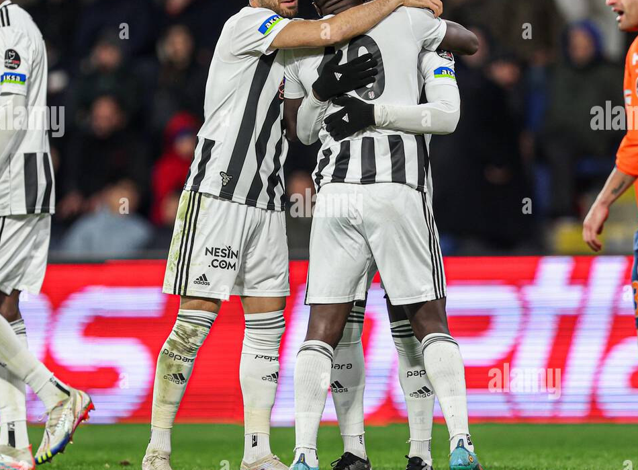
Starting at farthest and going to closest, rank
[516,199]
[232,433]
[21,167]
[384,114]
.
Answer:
[516,199] → [232,433] → [21,167] → [384,114]

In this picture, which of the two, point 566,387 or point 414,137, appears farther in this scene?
point 566,387

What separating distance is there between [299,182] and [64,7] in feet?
11.0

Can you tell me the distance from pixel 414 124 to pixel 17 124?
208 centimetres

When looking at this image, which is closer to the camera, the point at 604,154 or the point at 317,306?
the point at 317,306

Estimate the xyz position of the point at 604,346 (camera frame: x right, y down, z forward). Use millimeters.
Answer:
(1870, 731, 7474)

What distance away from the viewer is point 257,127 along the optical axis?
5.32 meters

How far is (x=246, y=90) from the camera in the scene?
530cm

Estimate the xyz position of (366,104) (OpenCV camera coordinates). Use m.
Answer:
(0.20, -0.55, 4.86)

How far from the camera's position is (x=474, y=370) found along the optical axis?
7546 mm

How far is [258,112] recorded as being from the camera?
532 cm

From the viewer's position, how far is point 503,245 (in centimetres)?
940

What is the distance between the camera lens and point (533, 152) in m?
10.1

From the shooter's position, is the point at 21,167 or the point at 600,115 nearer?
the point at 21,167

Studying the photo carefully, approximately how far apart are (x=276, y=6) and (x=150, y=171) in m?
5.14

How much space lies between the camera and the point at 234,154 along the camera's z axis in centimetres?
527

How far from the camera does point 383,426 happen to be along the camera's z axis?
7.49 m

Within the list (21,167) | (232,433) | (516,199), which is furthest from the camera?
(516,199)

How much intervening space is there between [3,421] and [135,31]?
5775 mm

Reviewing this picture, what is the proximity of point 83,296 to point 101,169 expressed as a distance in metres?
2.48

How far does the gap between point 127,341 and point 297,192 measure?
2.33 metres

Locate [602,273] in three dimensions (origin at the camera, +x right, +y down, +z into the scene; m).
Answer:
(1.89, 0.26, 7.60)

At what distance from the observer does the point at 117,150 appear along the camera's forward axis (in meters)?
10.2
